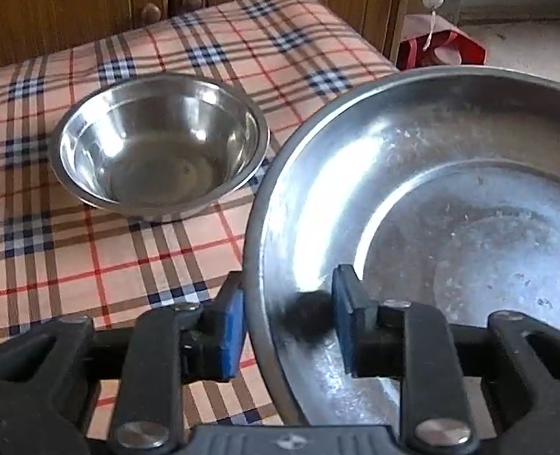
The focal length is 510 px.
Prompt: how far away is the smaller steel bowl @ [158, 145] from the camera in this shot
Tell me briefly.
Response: The camera is 43.0 cm from the smaller steel bowl @ [158, 145].

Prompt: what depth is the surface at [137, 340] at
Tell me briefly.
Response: Approximately 9.1 cm.

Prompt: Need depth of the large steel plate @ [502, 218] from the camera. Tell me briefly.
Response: I'd say 19.7 cm.

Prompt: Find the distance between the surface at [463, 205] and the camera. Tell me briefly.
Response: I'd say 20.0 cm.

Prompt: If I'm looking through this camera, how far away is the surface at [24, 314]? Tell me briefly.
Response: Depth: 32.0 cm.

